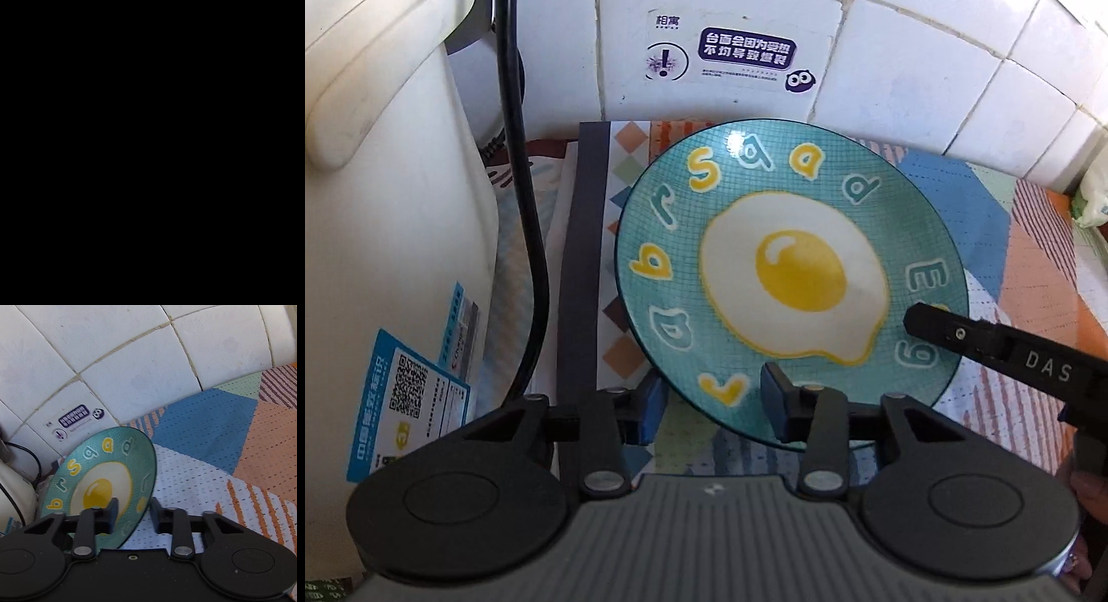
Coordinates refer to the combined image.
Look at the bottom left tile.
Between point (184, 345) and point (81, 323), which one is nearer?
point (81, 323)

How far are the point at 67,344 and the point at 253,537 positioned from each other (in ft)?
0.90

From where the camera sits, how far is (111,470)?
0.774ft

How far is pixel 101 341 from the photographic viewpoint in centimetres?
18.7

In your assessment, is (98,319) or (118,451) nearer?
(98,319)

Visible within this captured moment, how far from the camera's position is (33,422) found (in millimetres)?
264

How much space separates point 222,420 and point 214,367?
0.09 metres

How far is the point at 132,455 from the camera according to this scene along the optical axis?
0.22 m

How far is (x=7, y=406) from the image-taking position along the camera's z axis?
22.8cm

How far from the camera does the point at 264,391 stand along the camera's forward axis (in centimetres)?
19.3

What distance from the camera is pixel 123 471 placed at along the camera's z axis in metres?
0.22

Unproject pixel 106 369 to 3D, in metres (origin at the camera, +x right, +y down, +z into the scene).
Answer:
(-0.057, -0.123, 0.220)

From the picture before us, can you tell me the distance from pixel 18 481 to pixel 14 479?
11 mm

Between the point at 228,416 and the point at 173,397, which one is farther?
the point at 173,397

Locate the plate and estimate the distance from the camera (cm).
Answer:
(101, 478), 23.6 cm

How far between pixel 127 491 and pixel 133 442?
66 millimetres

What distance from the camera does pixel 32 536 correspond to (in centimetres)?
5.4

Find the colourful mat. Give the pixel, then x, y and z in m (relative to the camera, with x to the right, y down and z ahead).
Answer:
(249,465), at (0.104, 0.010, 0.152)

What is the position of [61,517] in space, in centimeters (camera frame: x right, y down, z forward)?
(-4.7, 3.4, 7.8)
